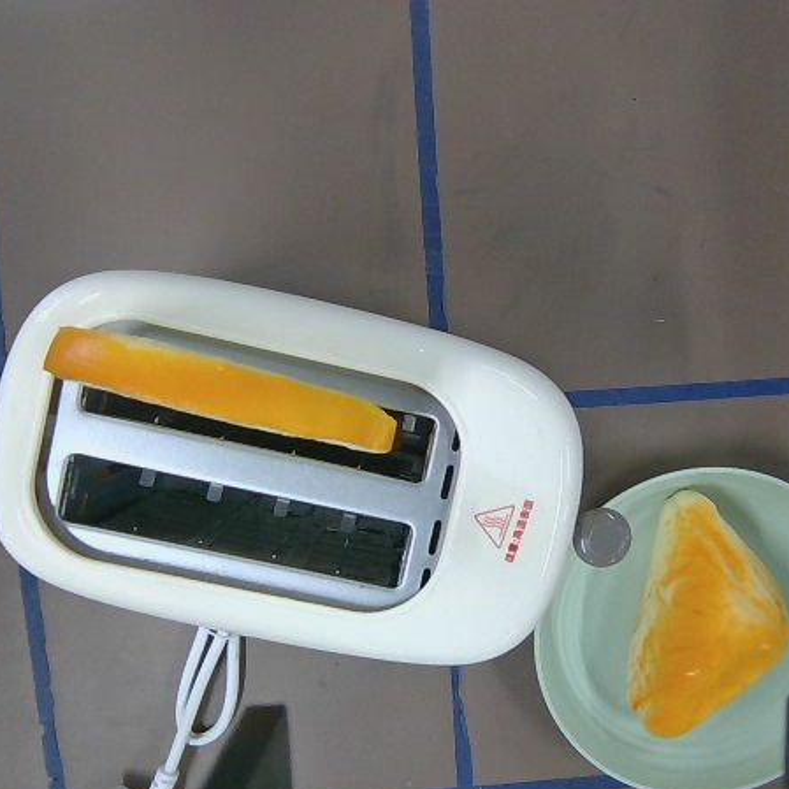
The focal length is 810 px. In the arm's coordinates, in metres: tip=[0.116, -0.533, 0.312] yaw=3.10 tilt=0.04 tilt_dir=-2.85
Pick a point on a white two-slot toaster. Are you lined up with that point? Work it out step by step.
White two-slot toaster: at (485, 440)
Spot straight below the gripper: (489, 545)
Offset right in the image ≈ -0.001 m
Offset up in the image ≈ 0.040 m
Image right, in the arm's axes = (cos(yaw), sin(yaw)) = (cos(3.10), sin(3.10)) = (-0.999, 0.042)
Image up, in the arm's axes = (-sin(yaw), cos(yaw)) = (-0.042, -0.999)
Move = offset right × image right + offset up × image up = -0.001 × (-0.999, 0.042) + 0.040 × (-0.042, -0.999) = (-0.001, -0.040) m
Target = tip + move = (0.116, -0.533) + (-0.001, -0.040) = (0.115, -0.573) m
Distance to move = √((-0.001)² + (-0.040)²) = 0.040 m
Lined up (within 0.02 m)? 0.040 ≥ 0.02, so no
